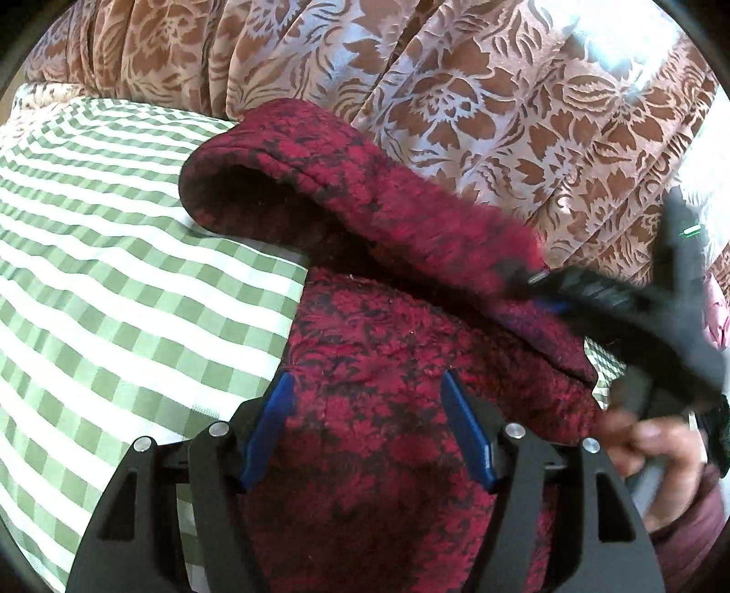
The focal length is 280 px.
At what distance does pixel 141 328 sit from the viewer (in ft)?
0.377

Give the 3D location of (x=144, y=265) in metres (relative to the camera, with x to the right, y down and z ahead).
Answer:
(-0.137, -0.024, 0.135)

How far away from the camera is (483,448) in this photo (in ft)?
0.221

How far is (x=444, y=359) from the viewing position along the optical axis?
0.180 metres

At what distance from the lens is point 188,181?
133 millimetres

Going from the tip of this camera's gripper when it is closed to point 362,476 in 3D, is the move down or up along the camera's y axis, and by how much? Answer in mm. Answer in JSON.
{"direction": "down", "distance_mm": 42}

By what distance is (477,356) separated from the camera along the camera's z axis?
0.662 feet

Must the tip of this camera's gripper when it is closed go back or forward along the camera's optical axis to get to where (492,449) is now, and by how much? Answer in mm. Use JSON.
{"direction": "back", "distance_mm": 65}

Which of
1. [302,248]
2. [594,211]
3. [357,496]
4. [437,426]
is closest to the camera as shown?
[357,496]

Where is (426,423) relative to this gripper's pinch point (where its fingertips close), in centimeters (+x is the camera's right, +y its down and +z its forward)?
(3.4, 3.0, 0.9)

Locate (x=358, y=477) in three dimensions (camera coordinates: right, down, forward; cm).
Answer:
(-0.2, 7.7, 10.7)

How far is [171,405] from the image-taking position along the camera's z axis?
103 millimetres

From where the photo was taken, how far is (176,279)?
142mm

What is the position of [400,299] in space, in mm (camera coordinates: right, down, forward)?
(25, -3, 195)

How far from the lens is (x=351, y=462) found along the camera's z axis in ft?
0.364

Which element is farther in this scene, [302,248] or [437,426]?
[302,248]

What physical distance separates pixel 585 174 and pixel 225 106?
59.2 cm

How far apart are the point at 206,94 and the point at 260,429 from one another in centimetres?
46.1

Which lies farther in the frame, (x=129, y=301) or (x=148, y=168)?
(x=148, y=168)

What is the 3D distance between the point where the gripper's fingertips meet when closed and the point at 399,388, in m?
0.029

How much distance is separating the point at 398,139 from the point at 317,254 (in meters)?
0.293

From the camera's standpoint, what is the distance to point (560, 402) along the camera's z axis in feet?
0.745

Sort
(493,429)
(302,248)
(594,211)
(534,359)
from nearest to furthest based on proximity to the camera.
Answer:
(493,429)
(302,248)
(534,359)
(594,211)

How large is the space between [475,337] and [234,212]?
0.204 meters

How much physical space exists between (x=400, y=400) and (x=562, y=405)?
21.3 cm

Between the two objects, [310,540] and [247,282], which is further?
[247,282]

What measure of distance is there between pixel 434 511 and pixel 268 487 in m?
0.080
